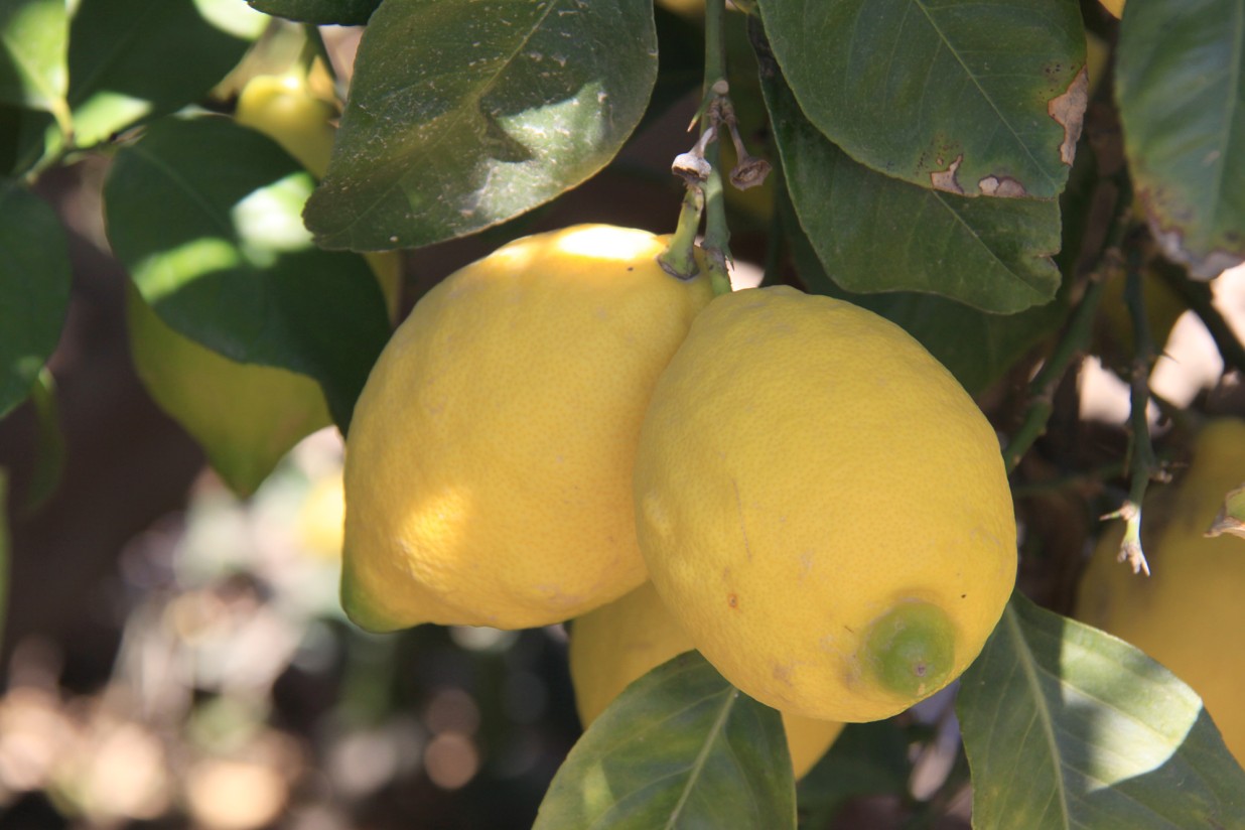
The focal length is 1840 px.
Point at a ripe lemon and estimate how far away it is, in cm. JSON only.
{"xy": [822, 507], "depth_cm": 29.0}
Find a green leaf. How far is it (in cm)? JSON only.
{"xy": [243, 255], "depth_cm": 38.6}
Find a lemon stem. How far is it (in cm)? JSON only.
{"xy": [1138, 419], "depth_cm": 37.5}
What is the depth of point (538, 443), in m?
0.318
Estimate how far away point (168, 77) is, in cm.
41.4
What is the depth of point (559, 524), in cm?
32.2
